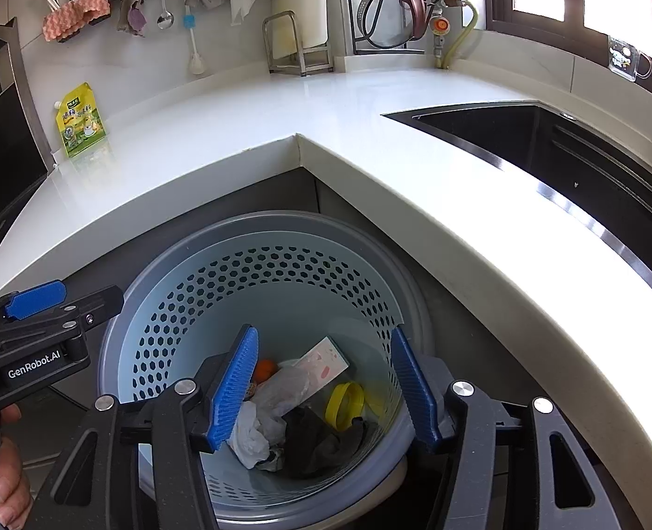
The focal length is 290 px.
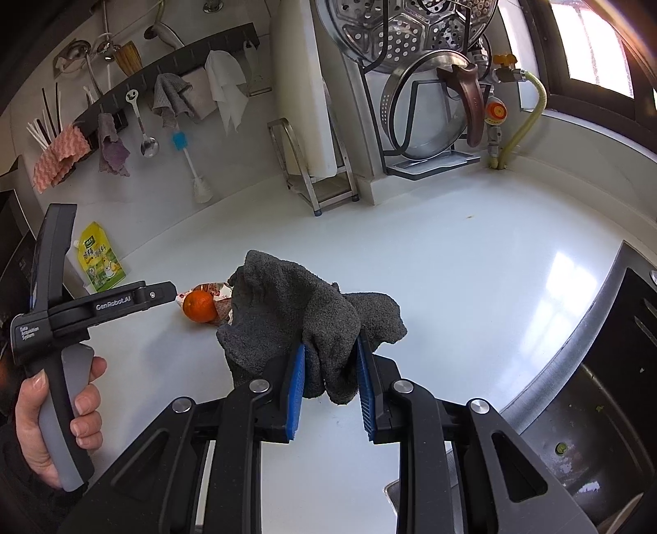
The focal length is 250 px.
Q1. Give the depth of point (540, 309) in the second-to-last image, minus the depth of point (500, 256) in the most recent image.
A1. -13.1 centimetres.

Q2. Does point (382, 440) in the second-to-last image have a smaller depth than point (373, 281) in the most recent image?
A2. Yes.

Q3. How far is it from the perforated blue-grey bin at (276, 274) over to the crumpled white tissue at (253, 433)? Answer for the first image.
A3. About 19.3 centimetres.

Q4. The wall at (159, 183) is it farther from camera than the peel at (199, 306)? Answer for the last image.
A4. Yes.

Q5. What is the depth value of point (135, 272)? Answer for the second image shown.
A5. About 49.5 centimetres.

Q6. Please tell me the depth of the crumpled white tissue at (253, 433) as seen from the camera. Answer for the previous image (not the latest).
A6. About 29.0 centimetres.

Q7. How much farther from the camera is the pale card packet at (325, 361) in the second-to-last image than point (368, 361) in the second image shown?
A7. 26.1 centimetres.

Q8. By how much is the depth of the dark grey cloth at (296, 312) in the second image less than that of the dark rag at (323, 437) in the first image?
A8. 17.7 centimetres.

